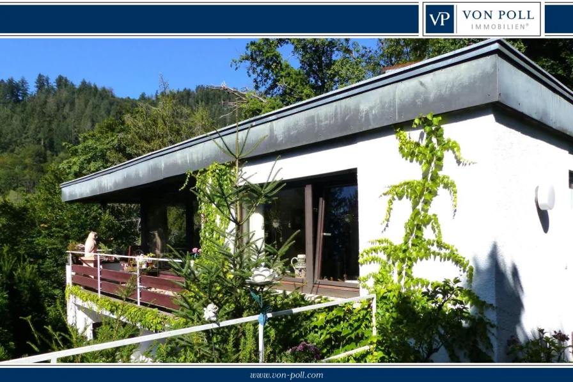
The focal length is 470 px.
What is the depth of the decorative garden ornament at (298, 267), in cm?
702.7
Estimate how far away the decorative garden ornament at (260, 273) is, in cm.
423.4
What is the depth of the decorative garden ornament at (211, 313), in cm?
432.0
